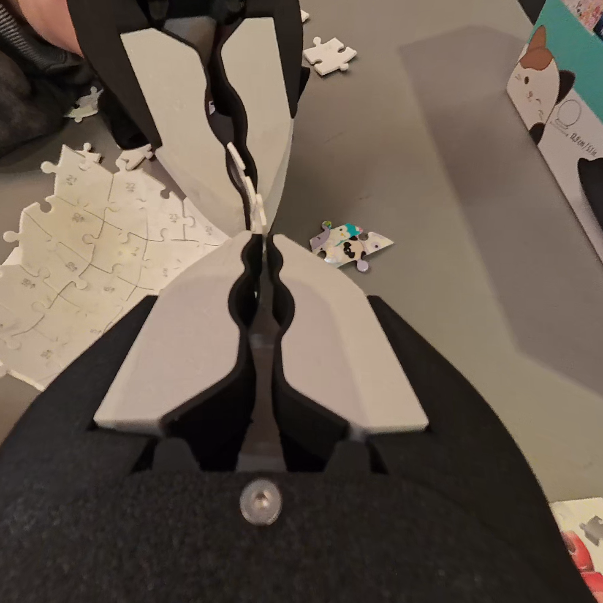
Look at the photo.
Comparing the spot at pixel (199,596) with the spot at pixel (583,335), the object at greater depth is the spot at pixel (583,335).
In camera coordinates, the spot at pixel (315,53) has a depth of 228 mm.
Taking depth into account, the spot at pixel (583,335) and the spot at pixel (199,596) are 180 mm apart.
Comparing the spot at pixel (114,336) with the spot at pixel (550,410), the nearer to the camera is the spot at pixel (114,336).
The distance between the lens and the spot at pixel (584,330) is 164 mm.
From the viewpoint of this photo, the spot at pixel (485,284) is 175 mm away.
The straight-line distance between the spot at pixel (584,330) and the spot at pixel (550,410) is 38 mm.
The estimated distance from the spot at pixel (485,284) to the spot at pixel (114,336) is 164 mm.
